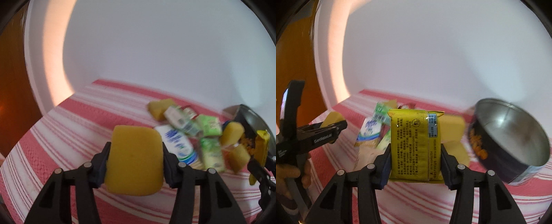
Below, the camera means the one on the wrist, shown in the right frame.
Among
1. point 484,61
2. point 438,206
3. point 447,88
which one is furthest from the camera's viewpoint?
point 447,88

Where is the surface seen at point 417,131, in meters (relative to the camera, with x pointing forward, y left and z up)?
(0.099, -0.002, -0.011)

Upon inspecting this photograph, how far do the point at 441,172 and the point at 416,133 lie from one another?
4.5 centimetres

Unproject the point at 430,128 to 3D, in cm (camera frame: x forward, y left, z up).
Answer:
(10.0, -1.4, -0.9)

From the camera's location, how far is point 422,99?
40.7 centimetres

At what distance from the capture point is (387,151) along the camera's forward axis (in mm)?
95

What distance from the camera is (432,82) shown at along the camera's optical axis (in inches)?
14.03

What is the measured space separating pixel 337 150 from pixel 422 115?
0.259 meters

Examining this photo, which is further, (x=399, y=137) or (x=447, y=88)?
(x=447, y=88)

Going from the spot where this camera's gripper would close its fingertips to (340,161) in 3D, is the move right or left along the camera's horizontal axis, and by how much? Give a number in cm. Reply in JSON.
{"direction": "left", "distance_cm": 18.4}

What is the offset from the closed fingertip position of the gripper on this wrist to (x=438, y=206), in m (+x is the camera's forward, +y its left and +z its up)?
(0.001, -0.037, -0.109)

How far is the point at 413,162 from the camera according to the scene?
9.4 centimetres

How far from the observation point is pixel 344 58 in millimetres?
493

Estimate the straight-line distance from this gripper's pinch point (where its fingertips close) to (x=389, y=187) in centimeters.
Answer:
10.6

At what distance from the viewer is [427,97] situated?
396 mm

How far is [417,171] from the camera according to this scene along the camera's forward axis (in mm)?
92

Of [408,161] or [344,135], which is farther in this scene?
[344,135]

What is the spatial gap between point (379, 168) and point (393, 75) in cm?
41.3

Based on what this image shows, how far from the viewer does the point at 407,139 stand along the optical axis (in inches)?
3.84

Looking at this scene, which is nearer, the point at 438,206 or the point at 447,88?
the point at 438,206

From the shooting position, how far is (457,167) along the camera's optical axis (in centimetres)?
7.3

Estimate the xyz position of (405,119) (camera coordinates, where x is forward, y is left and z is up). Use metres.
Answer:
(0.101, 0.010, 0.000)

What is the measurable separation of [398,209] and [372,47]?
22.23 inches

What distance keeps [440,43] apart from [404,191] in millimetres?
393

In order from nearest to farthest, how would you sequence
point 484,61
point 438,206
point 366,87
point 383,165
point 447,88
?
point 383,165, point 438,206, point 484,61, point 447,88, point 366,87

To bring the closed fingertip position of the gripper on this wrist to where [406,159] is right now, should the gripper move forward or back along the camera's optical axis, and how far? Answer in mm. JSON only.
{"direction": "back", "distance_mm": 35}

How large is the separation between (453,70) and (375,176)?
33.7cm
